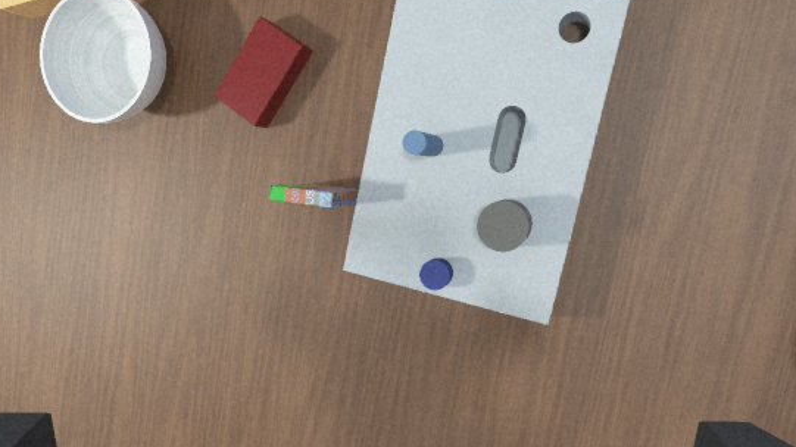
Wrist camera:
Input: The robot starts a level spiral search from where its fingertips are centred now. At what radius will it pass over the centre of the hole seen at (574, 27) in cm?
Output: 12 cm.
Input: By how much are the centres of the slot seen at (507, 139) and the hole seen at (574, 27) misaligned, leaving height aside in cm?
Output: 7 cm.
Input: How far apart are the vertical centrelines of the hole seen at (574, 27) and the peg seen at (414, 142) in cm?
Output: 11 cm.
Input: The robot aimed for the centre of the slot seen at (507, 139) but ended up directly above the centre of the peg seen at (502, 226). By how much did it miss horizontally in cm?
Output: 5 cm.
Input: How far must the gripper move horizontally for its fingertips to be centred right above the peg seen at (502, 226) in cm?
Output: 2 cm.
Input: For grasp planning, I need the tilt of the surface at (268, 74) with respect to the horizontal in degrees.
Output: 0°.
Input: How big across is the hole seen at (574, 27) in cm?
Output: 2 cm.
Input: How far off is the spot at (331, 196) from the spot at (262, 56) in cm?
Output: 12 cm.
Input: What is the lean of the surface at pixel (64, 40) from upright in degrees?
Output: 15°.
